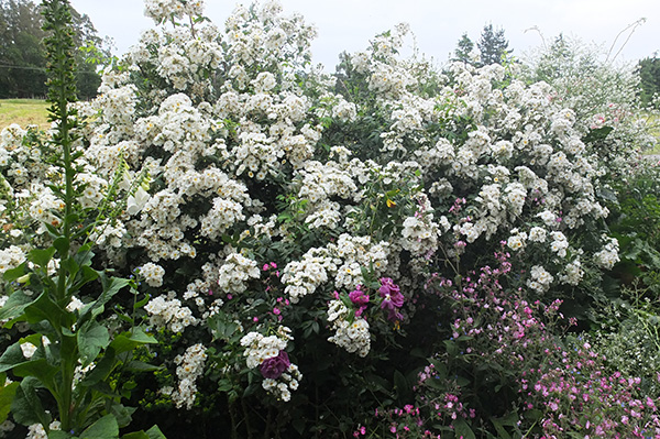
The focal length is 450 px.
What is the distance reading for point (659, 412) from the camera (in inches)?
84.8

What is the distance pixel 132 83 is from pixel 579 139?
3.68 m

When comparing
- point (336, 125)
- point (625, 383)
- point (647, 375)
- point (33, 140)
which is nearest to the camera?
point (625, 383)

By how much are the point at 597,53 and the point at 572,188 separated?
3.48 metres

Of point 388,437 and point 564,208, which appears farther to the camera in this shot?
point 564,208

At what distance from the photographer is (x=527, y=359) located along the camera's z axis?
7.41 feet

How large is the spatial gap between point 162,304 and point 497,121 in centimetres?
315

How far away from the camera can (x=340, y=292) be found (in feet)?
8.09

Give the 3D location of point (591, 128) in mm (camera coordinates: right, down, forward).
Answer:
(2401, -839, 4109)

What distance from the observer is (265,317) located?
2314 millimetres

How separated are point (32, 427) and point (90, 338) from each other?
697mm

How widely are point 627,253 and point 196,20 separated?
4055 millimetres

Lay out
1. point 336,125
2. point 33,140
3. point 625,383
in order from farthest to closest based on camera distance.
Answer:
point 336,125
point 33,140
point 625,383

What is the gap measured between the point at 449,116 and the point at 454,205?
36.0 inches

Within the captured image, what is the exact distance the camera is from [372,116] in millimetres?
3703

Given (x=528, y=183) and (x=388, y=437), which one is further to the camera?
(x=528, y=183)

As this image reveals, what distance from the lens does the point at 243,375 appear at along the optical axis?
2.20 m

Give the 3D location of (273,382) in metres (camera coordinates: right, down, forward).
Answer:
(-0.25, 0.73, 2.00)

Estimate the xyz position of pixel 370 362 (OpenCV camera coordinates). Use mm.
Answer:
(227, 807, 2523)

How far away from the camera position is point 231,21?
4.12m

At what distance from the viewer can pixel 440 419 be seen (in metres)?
2.15

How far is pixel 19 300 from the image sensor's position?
1.50m
